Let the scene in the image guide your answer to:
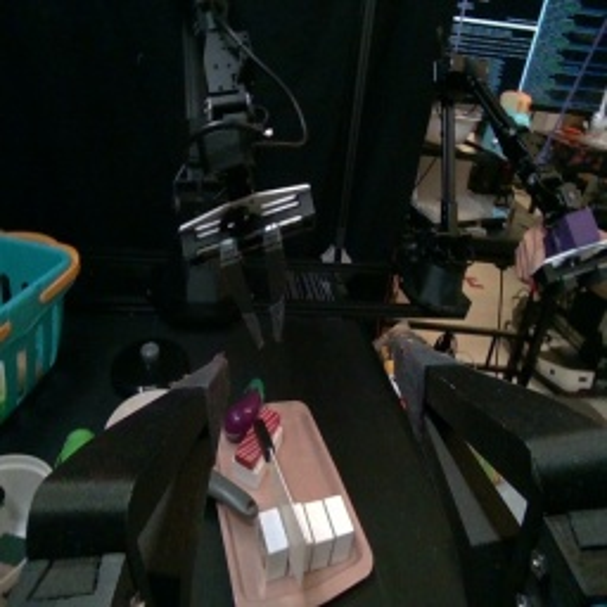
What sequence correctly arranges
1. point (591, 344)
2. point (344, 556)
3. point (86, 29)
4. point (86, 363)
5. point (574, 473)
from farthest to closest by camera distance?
point (591, 344), point (86, 29), point (86, 363), point (344, 556), point (574, 473)

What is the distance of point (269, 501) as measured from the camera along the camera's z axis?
0.427 metres

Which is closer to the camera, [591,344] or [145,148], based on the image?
[145,148]

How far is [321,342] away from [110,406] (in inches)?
13.32

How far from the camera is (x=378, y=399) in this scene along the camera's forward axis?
0.581 meters

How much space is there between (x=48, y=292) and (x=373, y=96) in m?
0.703

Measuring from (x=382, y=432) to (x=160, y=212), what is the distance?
617 mm

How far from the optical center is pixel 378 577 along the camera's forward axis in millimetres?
388

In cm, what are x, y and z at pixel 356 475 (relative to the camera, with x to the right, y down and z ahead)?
(6.6, 16.2, 47.6)

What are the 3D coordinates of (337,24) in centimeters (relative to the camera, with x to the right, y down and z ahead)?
(7.0, -45.2, 78.8)

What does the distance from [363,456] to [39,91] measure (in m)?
0.810

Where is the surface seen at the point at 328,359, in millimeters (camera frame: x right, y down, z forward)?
(39, 67, 633)

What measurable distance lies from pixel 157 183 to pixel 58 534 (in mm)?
843

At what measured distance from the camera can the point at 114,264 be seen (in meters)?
0.743

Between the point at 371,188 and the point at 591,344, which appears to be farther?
the point at 591,344

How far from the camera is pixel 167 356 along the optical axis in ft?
1.841

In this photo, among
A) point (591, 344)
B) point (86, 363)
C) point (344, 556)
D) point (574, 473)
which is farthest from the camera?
point (591, 344)

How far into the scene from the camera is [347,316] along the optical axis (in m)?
0.729

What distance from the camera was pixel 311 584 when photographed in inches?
14.50

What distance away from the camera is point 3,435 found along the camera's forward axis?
446 millimetres

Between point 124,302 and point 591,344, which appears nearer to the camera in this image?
point 124,302

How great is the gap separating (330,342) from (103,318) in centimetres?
39.2

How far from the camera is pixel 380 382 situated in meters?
0.608
